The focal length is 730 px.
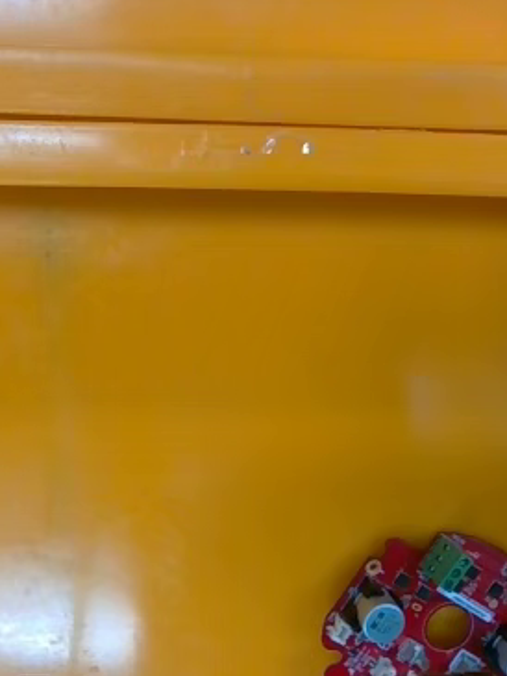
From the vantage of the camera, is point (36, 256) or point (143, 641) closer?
point (36, 256)

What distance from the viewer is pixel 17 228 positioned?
240mm

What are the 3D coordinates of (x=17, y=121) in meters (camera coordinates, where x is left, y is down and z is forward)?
(0.056, -0.051, 0.174)

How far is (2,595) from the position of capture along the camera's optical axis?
0.908 ft

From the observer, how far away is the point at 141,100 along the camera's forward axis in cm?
17.5

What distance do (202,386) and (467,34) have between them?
5.72 inches

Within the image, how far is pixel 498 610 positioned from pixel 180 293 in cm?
17.7

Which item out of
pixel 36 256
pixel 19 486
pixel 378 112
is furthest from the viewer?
pixel 19 486

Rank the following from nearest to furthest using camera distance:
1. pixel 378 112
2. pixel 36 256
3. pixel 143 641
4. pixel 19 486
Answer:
1. pixel 378 112
2. pixel 36 256
3. pixel 19 486
4. pixel 143 641

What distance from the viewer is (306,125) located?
178mm

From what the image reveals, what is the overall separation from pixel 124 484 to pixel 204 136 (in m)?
0.141

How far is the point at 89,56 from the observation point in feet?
0.566

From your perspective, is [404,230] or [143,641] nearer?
[404,230]

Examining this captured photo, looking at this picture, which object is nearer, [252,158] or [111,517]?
[252,158]

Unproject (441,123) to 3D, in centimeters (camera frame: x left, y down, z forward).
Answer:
(-4.6, -5.3, 18.0)

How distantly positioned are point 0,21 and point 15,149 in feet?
0.241

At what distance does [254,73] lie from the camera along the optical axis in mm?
175

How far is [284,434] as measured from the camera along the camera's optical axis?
0.871 feet

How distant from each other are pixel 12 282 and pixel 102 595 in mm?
125

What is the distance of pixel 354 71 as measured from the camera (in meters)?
0.176

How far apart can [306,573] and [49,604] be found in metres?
0.101

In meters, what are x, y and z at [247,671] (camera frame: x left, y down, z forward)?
(0.003, 0.136, 0.293)

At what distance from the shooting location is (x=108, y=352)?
0.831ft
